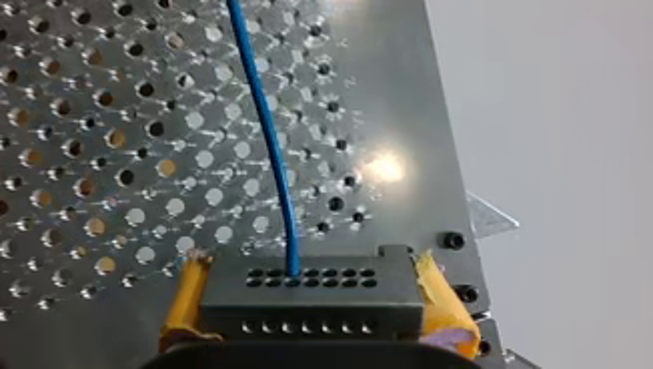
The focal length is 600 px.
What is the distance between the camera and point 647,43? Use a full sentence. Point 647,43 lies at roughly 0.370 m from the camera.
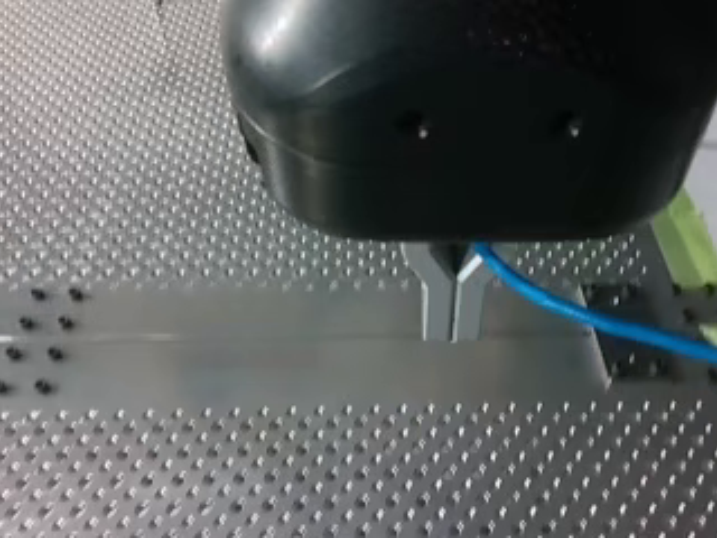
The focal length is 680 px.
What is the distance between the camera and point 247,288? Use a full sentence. Point 247,288 lies at roughly 0.574 m from the camera.
